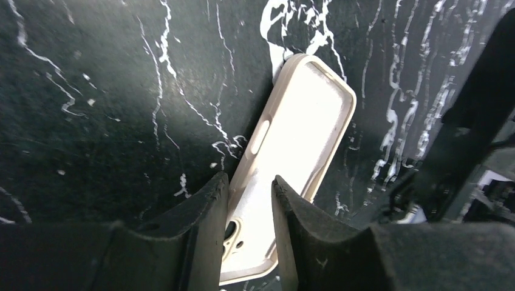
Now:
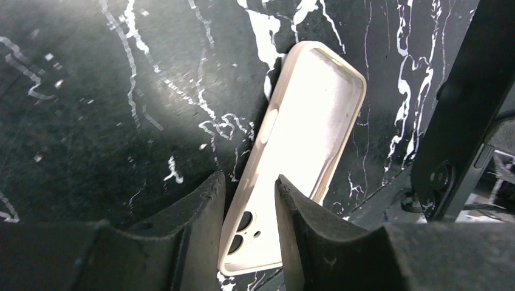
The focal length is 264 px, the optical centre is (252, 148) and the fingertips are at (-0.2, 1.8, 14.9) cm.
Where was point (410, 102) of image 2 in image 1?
[396, 129]
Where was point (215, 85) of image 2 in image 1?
[232, 109]
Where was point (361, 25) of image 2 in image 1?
[362, 60]
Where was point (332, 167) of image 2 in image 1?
[317, 180]
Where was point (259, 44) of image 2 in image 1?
[274, 72]
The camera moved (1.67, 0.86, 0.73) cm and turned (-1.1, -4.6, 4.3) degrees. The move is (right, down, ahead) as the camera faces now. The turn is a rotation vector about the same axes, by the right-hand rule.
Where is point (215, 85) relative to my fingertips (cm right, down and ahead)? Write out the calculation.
Match in image 1: (232, 109)
Lens distortion: small
Without the rotation = (232, 109) rotated by (1.1, 4.6, -4.3) degrees = (250, 105)
Shift in x = 250 - 215 = 35 px
Pixels from centre = 250 - 252 = -2 px
Depth = (focal length * move right - pixels from centre * move ahead) / shift = (264 * 1.67 - (-2) * 0.73) / 35 = (440.88 - (-1.46)) / 35 = 442.34 / 35 = 12.6 cm
Right of the camera = (x - centre x) * depth / focal length = (215 - 252) * 12.6 / 264 = -1.8 cm
Down from the camera = (y - centre y) * depth / focal length = (85 - 148) * 12.6 / 264 = -3.0 cm
Offset = (right, down, depth) - fingertips = (-1.8, -3.0, 12.6) - (-0.2, 1.8, 14.9) = (-1.6, -4.8, -2.3) cm
Is that point where the fingertips would close? no
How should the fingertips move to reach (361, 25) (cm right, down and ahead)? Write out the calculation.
Match in image 1: (362, 60)
Lens distortion: small
Without the rotation = (362, 60) rotated by (1.1, 4.6, -4.3) degrees = (381, 42)
Shift in x = 381 - 361 = 20 px
Pixels from centre = 381 - 252 = 129 px
Depth = (focal length * move right - pixels from centre * move ahead) / shift = (264 * 1.67 - 129 * 0.73) / 20 = (440.88 - 94.17) / 20 = 346.71 / 20 = 17.3 cm
Right of the camera = (x - centre x) * depth / focal length = (361 - 252) * 17.3 / 264 = 7.1 cm
Down from the camera = (y - centre y) * depth / focal length = (25 - 148) * 17.3 / 264 = -8.1 cm
Offset = (right, down, depth) - fingertips = (7.1, -8.1, 17.3) - (-0.2, 1.8, 14.9) = (7.3, -9.9, 2.4) cm
Is that point where the fingertips would close? no
